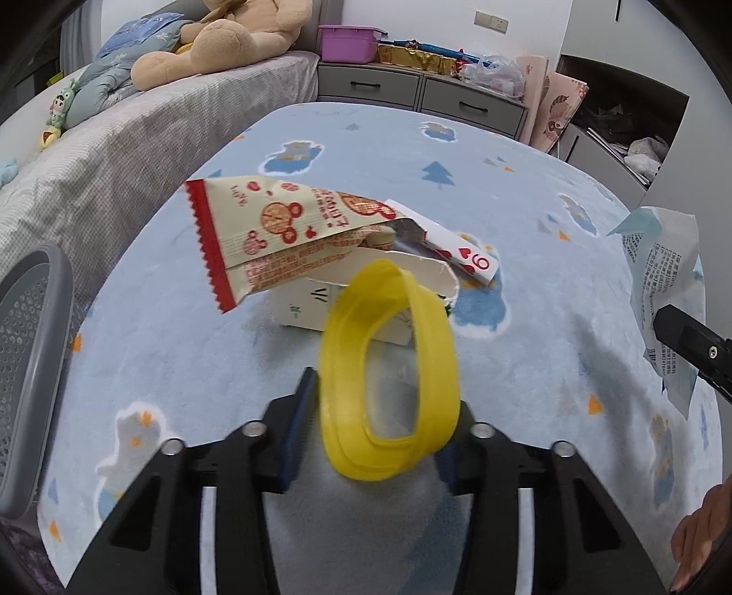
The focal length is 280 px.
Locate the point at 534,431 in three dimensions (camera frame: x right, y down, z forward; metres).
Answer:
(0.087, 0.062, 0.119)

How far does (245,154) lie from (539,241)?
0.311m

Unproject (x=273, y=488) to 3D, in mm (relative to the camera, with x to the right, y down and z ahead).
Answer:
(-26, 49, 65)

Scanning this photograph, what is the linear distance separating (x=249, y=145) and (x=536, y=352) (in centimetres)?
34.5

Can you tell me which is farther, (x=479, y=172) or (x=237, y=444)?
(x=479, y=172)

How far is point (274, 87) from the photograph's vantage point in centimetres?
66.3

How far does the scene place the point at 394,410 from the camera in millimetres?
122

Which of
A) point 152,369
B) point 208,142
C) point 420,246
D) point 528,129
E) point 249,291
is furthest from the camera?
point 528,129

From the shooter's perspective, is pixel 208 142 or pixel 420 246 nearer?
pixel 420 246

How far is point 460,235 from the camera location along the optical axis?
199 mm

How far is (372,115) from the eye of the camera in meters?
0.360

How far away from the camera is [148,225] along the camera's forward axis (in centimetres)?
17.8

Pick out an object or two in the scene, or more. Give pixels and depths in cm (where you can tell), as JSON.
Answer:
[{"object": "translucent yellow plastic ring", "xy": [389, 375]}, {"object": "grey perforated plastic basket", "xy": [28, 366]}, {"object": "torn white cardboard box", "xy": [320, 311], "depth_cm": 12.7}]

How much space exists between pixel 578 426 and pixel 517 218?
0.190m

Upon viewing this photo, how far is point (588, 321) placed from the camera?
16.7 centimetres

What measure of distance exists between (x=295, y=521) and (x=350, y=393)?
6.1 centimetres

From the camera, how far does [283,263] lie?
10.1 cm

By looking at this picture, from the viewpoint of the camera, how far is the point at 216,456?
6.8cm
